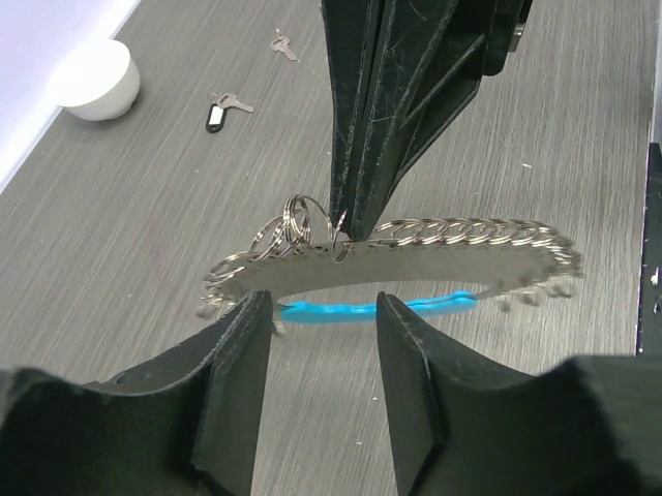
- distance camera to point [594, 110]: 0.387 metres.
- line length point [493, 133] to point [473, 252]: 0.282 metres.
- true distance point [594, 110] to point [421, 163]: 0.172 metres.
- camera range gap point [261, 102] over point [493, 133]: 0.085 metres.
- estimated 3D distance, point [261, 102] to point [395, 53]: 0.404 metres.
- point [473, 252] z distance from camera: 0.163 metres.
